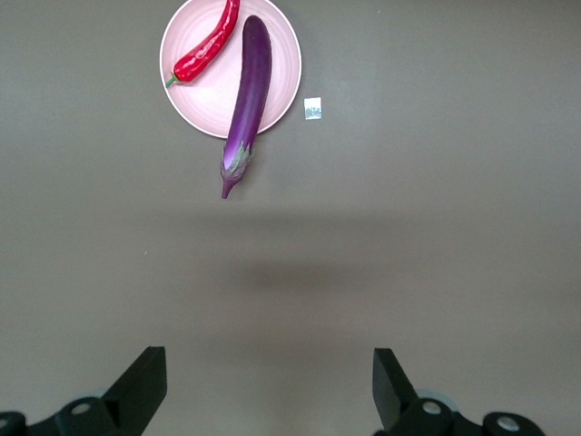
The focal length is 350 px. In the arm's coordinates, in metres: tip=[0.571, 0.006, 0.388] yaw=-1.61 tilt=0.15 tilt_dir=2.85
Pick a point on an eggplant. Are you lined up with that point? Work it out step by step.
Eggplant: pixel (257, 52)
Going straight down, the gripper lands at: (295, 204)
Gap right in the image ≈ -0.046 m
Gap up in the image ≈ 0.210 m
Image right, in the arm's axes = (cos(yaw), sin(yaw)) = (cos(-1.61), sin(-1.61)) = (-0.039, -0.999)
Image up, in the arm's axes = (-sin(yaw), cos(yaw)) = (0.999, -0.039)
Move = gap right * image right + gap up * image up = -0.046 * (-0.039, -0.999) + 0.210 * (0.999, -0.039) = (0.212, 0.038) m
New position = tip + move = (0.571, 0.006) + (0.212, 0.038) = (0.783, 0.044) m
Length of the move = sqrt(0.212^2 + 0.038^2) = 0.215 m
Lined up (within 0.02 m)? 0.215 >= 0.02, so no
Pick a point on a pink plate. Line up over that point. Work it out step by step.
Pink plate: pixel (204, 102)
Going straight down, the gripper lands at: (295, 204)
Gap right in the image ≈ -0.132 m
Gap up in the image ≈ 0.154 m
Image right, in the arm's axes = (cos(yaw), sin(yaw)) = (cos(-1.61), sin(-1.61)) = (-0.039, -0.999)
Image up, in the arm's axes = (-sin(yaw), cos(yaw)) = (0.999, -0.039)
Move = gap right * image right + gap up * image up = -0.132 * (-0.039, -0.999) + 0.154 * (0.999, -0.039) = (0.159, 0.126) m
New position = tip + move = (0.571, 0.006) + (0.159, 0.126) = (0.730, 0.132) m
Length of the move = sqrt(0.159^2 + 0.126^2) = 0.203 m
Already lined up (within 0.02 m)? 0.203 >= 0.02, so no
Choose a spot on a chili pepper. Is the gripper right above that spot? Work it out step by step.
Chili pepper: pixel (198, 58)
Going straight down, the gripper lands at: (295, 204)
Gap right in the image ≈ -0.130 m
Gap up in the image ≈ 0.209 m
Image right, in the arm's axes = (cos(yaw), sin(yaw)) = (cos(-1.61), sin(-1.61)) = (-0.039, -0.999)
Image up, in the arm's axes = (-sin(yaw), cos(yaw)) = (0.999, -0.039)
Move = gap right * image right + gap up * image up = -0.130 * (-0.039, -0.999) + 0.209 * (0.999, -0.039) = (0.214, 0.122) m
New position = tip + move = (0.571, 0.006) + (0.214, 0.122) = (0.785, 0.128) m
Length of the move = sqrt(0.214^2 + 0.122^2) = 0.246 m
Lined up (within 0.02 m)? 0.246 >= 0.02, so no
